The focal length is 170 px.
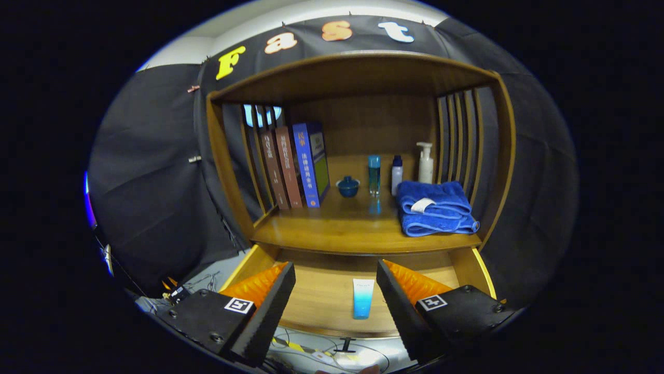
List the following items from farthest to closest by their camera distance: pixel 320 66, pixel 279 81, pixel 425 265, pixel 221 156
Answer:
pixel 425 265
pixel 221 156
pixel 279 81
pixel 320 66

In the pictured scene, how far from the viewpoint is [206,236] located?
1.01 metres

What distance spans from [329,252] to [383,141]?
0.44 metres

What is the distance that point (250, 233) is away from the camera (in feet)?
1.21

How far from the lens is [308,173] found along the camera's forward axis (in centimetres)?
45.8

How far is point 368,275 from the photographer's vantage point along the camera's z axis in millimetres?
345

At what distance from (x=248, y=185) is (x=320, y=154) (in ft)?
2.68

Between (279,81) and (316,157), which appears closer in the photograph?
(279,81)

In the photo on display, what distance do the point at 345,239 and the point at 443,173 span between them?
16.74 inches

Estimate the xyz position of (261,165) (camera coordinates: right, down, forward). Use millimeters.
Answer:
(-207, -90, 439)

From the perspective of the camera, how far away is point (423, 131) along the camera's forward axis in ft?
1.62

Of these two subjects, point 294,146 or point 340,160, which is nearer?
point 294,146

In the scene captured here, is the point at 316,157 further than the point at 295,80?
Yes

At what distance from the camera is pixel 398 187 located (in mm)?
442

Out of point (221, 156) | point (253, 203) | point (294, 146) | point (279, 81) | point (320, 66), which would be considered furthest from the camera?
point (253, 203)

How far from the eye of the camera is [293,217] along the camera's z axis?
45.6cm

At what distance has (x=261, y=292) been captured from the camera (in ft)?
0.28

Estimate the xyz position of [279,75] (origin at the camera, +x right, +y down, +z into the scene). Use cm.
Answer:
(-9.4, -22.9, 20.6)

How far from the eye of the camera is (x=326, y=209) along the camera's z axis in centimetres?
48.7

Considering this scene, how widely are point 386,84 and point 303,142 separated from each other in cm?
27.7

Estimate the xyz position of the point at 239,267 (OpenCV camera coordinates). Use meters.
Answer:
(-0.209, 0.183, 0.292)

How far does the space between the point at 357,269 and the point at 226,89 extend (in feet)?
1.74

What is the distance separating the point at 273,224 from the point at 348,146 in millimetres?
379
